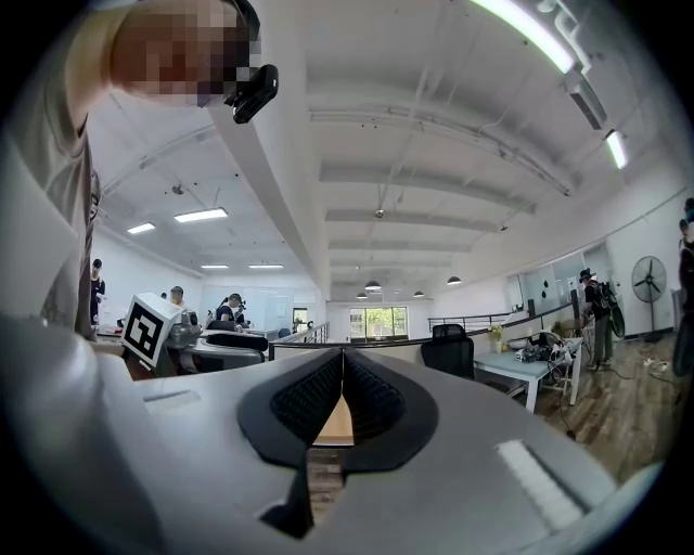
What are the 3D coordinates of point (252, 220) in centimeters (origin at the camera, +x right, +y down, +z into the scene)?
(-249.7, -137.1, 393.7)

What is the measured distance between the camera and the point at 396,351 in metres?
1.373

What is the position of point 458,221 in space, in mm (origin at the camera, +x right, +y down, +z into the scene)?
(3376, -1509, 4258)

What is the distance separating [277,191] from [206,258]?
7.134 m

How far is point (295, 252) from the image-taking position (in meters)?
2.330

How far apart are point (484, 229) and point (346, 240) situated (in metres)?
4.585

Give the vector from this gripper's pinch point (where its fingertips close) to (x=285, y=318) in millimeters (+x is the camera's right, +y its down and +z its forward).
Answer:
(-2240, 1685, 5722)

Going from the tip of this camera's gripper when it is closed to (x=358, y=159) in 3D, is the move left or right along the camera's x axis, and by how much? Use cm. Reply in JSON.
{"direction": "right", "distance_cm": 22.2}

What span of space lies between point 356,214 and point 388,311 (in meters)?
4.307

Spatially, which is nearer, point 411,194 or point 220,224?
point 411,194

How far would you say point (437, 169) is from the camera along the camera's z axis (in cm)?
252.3

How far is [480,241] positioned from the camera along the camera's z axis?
505.4cm

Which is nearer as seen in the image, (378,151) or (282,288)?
(378,151)

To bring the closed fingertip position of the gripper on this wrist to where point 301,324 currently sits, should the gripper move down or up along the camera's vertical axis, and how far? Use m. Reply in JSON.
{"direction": "down", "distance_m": 1.919}

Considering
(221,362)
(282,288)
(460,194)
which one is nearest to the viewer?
(221,362)

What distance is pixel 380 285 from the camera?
5.132 meters

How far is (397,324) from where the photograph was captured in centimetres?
647.7

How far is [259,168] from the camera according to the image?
0.921m

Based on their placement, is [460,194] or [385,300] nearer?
[460,194]

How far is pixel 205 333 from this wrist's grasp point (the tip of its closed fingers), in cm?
24.7

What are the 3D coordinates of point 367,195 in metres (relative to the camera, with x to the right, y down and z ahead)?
(0.476, -1.703, 3.453)

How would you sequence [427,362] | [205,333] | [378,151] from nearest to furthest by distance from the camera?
[205,333], [427,362], [378,151]

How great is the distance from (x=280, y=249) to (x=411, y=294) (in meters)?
5.818

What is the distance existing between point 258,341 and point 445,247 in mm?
6725

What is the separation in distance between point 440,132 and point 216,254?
7970 mm

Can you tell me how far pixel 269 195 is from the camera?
118.1 cm

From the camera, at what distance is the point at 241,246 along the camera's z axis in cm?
550.2
